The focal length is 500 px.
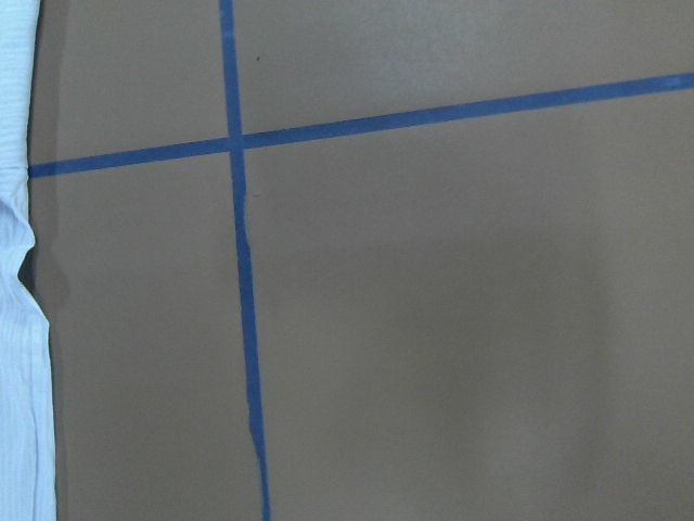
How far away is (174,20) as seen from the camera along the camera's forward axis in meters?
0.359

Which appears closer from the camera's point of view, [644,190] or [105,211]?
[644,190]

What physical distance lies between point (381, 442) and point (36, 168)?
31.2cm

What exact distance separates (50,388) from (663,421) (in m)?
0.398

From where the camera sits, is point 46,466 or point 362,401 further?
point 46,466

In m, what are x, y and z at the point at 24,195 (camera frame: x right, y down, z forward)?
(-0.233, -0.045, 0.360)

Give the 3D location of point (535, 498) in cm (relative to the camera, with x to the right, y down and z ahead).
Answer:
(11.3, 14.6, 30.4)

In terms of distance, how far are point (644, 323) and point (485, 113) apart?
163 millimetres

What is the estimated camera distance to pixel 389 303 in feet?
1.062

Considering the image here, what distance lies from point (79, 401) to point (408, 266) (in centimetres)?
24.5

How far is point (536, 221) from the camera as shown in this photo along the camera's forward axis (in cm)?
31.5

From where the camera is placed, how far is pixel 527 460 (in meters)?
0.306

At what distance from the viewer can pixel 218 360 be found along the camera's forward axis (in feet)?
1.103

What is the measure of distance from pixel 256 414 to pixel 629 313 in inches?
9.55

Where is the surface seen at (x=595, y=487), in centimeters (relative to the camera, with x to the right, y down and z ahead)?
(14.8, 13.7, 30.0)

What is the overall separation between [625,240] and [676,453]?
0.424ft

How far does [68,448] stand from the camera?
0.347 meters

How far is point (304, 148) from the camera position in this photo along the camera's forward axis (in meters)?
0.338

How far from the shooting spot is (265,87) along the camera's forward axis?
345 millimetres

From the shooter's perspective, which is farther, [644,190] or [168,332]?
[168,332]

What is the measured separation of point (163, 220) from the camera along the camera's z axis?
1.145ft
